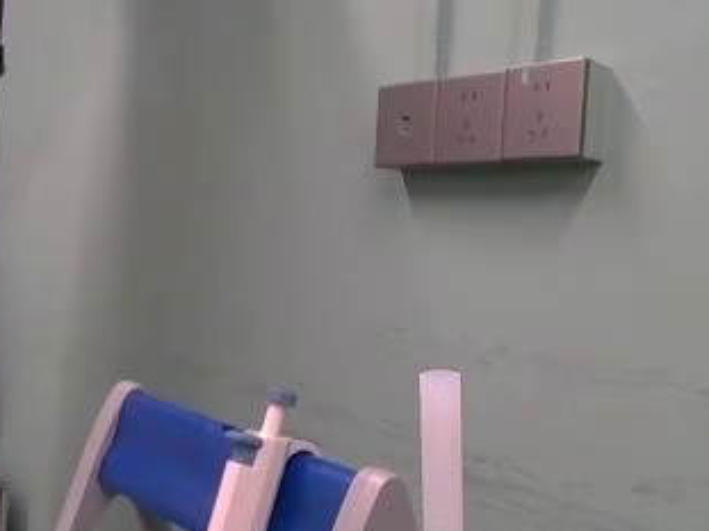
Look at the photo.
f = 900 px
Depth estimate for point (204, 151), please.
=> 128 cm.
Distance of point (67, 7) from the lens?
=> 165 cm.
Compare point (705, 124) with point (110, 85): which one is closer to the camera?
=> Point (705, 124).
